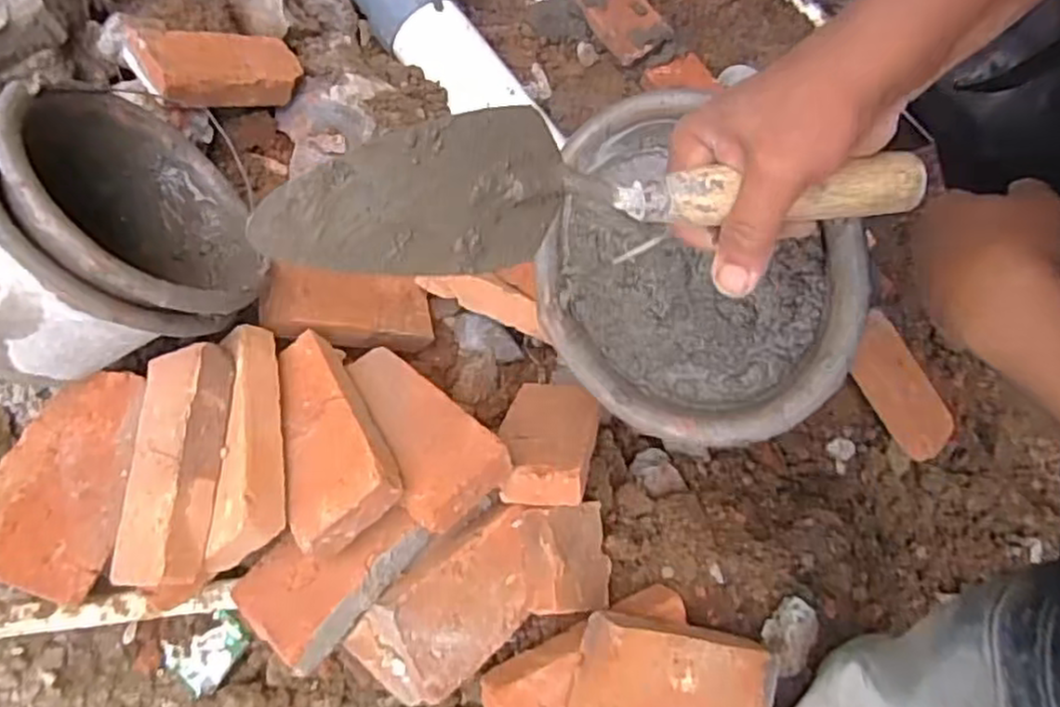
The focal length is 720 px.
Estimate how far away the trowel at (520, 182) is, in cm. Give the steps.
Opposite edges: (257, 251), (915, 156)
Actual span: about 31.3 cm
Span in pixels = sqrt((915 - 257)^2 + (251 - 156)^2) = 665 px
Distance = focal length * actual span / span in pixels = 720 * 31.3 / 665 = 33.9 cm
